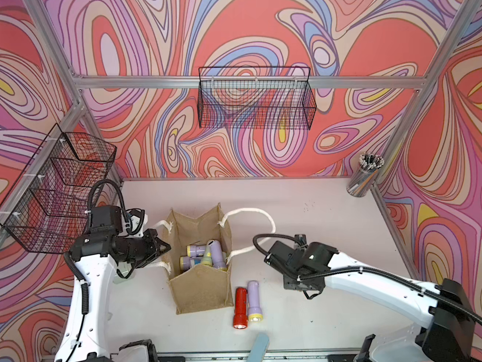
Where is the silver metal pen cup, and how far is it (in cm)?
(369, 164), 103.0 cm
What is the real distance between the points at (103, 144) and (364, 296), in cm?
83.2
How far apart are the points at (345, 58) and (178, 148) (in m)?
0.698
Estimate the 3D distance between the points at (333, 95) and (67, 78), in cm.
90.7
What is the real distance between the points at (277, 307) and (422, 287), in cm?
49.7
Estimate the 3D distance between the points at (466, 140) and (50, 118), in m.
1.233
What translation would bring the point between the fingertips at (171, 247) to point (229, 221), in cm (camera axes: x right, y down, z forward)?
16.1, -7.1, 3.7
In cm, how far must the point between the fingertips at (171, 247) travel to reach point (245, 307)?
30.5
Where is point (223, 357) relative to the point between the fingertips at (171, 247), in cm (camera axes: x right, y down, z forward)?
14.7, 32.7, 3.0
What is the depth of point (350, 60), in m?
0.883
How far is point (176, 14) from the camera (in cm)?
78.8
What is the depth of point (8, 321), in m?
0.667
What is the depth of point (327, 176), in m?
1.258
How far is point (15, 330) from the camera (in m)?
0.687
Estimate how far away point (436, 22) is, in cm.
79.8
